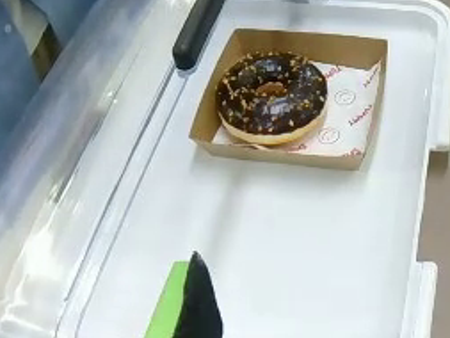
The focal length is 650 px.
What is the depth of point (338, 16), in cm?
63.6
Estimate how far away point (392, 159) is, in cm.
51.6
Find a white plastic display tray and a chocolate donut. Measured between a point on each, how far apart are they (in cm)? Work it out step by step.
White plastic display tray: pixel (308, 248), depth ≈ 45.4 cm
Chocolate donut: pixel (273, 91), depth ≈ 54.3 cm
Offset across the image ≈ 11.5 cm
Depth offset = 54.3 - 45.4 = 8.9 cm
Straight-line distance = √(offset across the image² + depth offset²) = √(11.5² + 8.9²) = 14.5 cm
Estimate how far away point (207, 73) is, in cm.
59.1
